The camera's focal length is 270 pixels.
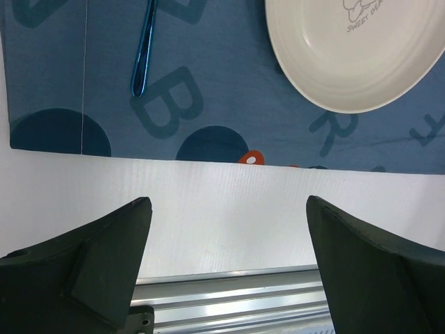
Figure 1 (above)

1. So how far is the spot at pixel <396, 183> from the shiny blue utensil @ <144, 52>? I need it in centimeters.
33.7
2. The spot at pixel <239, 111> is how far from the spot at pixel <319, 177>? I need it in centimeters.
12.9
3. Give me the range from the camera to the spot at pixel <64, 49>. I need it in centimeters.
19.4
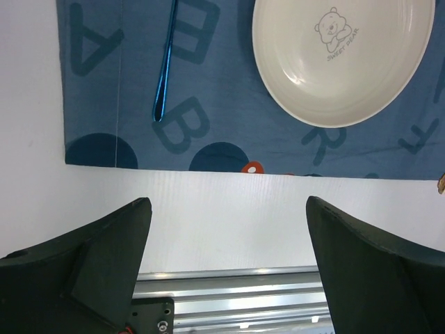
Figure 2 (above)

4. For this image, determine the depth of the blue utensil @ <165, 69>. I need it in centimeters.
26.9
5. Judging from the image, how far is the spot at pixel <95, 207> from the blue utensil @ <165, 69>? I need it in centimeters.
16.8
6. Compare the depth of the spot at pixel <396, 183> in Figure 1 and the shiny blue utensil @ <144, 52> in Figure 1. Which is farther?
spot at pixel <396, 183> in Figure 1
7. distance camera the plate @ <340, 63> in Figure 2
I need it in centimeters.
30.2
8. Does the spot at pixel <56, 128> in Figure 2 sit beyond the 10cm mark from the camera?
yep
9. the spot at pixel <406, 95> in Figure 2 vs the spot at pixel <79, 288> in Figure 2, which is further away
spot at pixel <406, 95> in Figure 2
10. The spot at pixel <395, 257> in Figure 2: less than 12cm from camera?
yep
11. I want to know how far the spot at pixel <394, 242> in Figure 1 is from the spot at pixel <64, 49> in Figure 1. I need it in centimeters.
22.9
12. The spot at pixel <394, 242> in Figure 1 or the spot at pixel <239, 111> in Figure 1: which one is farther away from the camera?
spot at pixel <239, 111> in Figure 1
